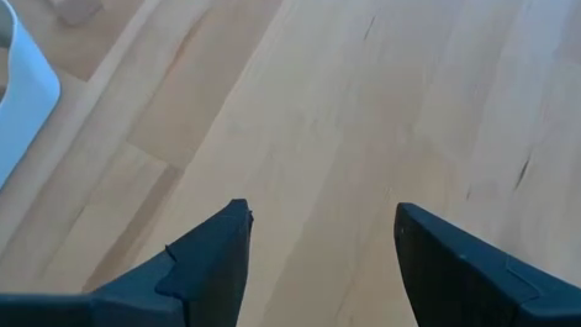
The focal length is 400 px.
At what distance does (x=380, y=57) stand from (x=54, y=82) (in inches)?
9.69

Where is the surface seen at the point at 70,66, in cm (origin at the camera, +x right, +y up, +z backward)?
(-16.1, 7.2, -28.8)

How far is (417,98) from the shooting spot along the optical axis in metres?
0.326

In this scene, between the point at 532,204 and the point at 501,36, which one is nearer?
the point at 532,204

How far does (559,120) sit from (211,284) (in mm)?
371

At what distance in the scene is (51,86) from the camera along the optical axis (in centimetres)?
26.6

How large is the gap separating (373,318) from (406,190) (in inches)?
3.80

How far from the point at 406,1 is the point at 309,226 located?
21.3cm

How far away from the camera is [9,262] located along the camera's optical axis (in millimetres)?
255

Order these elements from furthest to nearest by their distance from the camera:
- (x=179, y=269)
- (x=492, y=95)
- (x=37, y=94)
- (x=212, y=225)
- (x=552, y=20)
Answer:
(x=552, y=20) → (x=492, y=95) → (x=37, y=94) → (x=212, y=225) → (x=179, y=269)

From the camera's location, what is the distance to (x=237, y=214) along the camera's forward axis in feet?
0.314

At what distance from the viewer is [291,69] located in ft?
1.031

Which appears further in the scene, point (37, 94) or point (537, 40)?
point (537, 40)

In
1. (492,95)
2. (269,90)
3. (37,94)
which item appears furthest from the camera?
(492,95)

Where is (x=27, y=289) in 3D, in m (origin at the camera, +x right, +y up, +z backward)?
(-0.168, -0.080, -0.253)

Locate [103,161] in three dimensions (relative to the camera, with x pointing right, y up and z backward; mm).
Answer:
(-131, 2, -277)

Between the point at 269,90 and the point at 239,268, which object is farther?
the point at 269,90

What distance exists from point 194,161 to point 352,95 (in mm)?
133

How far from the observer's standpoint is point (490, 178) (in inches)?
12.62

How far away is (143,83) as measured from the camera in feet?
0.963

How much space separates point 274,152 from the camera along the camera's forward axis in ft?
0.977

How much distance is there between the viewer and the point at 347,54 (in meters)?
0.325

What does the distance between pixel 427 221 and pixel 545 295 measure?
33 mm
